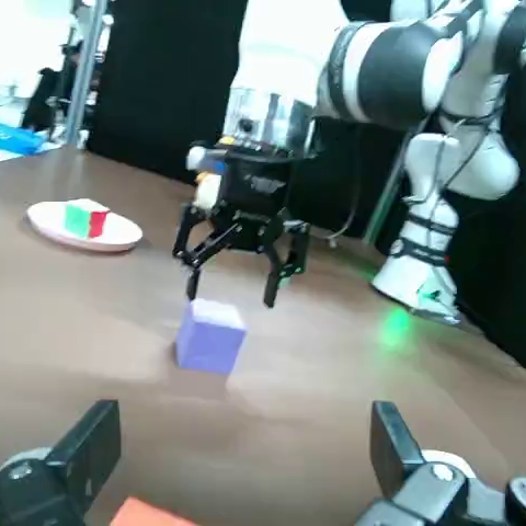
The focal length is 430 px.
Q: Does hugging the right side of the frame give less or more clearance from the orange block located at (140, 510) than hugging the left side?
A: more
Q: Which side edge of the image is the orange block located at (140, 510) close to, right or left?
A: left
